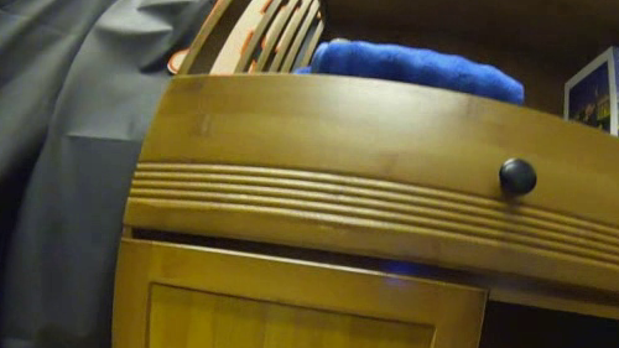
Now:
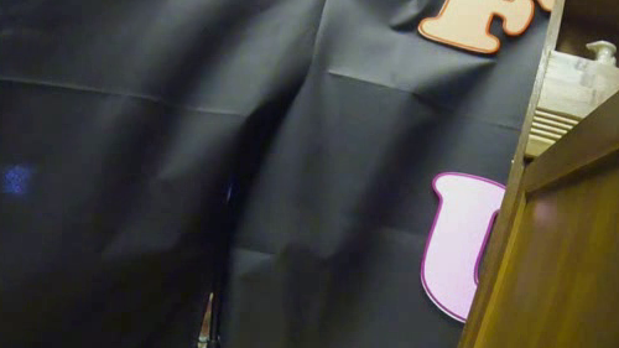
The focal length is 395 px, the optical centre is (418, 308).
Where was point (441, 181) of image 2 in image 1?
hidden
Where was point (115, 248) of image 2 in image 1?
out of view
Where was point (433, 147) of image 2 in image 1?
hidden
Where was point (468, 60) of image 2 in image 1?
hidden
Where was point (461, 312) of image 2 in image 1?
out of view
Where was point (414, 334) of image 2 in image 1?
out of view
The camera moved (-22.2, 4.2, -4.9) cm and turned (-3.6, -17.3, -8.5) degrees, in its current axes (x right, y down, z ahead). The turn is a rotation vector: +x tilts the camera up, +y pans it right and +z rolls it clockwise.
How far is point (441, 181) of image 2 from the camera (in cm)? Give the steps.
Same point in image 1: hidden, so can't triangulate
Estimated depth ≈ 67.3 cm
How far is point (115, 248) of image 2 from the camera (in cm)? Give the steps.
Same point in image 1: out of view, so can't triangulate
Estimated depth ≈ 34.9 cm
